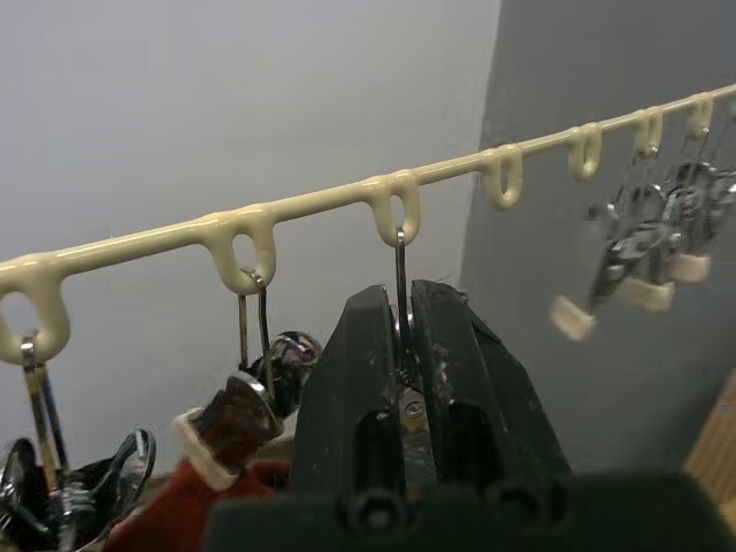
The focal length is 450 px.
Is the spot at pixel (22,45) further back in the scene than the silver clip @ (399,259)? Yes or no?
Yes.
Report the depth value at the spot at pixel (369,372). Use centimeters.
Approximately 7.2 centimeters.
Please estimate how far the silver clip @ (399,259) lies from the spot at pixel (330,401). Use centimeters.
Approximately 6.1 centimeters.
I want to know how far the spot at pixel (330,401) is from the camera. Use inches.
Approximately 2.7 inches.
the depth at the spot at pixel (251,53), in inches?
Approximately 27.8 inches.
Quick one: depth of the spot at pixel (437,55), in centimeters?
Approximately 83.0 centimeters.
